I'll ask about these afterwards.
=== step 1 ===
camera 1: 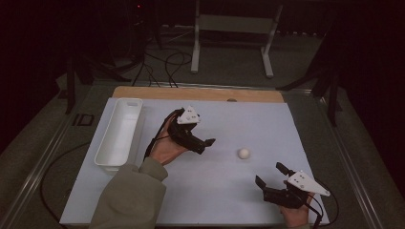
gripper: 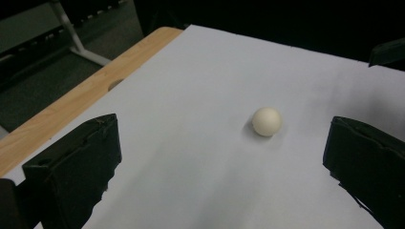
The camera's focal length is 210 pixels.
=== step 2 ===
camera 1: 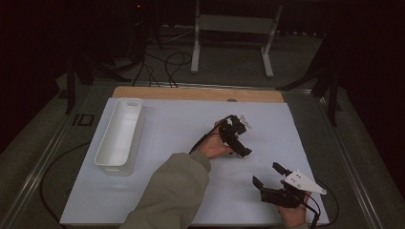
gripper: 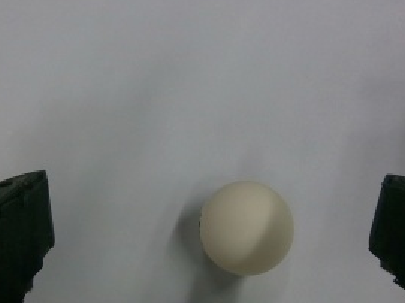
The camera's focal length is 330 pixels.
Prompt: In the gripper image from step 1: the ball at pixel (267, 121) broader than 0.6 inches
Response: yes

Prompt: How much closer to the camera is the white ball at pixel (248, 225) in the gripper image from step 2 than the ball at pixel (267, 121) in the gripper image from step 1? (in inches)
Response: 5.7 inches

